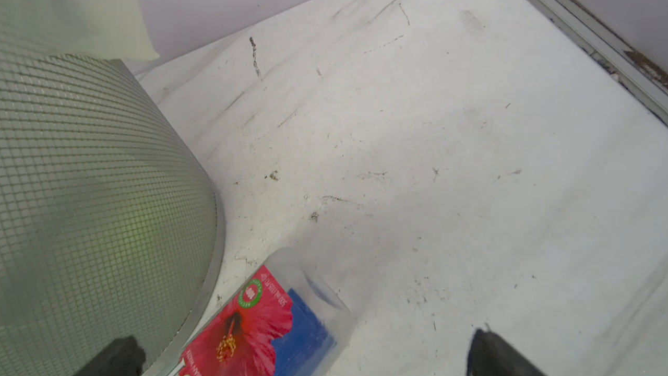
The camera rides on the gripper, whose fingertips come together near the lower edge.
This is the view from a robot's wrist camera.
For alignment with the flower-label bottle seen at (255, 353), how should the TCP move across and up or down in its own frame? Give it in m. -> 0.025 meters to the left, then 0.080 meters down
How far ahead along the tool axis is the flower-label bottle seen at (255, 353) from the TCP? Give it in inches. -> 2.3 inches
